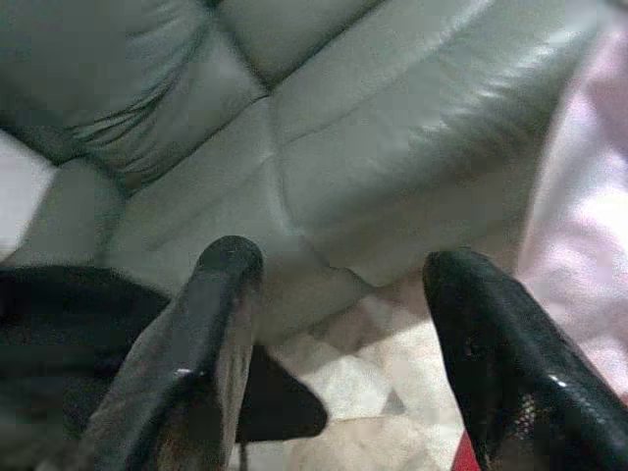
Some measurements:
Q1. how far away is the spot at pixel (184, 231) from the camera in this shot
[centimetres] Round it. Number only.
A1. 80

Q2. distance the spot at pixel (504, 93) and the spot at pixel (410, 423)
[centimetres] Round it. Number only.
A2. 62

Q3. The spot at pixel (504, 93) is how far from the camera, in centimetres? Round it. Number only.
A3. 55

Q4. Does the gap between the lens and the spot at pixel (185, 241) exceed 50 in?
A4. no

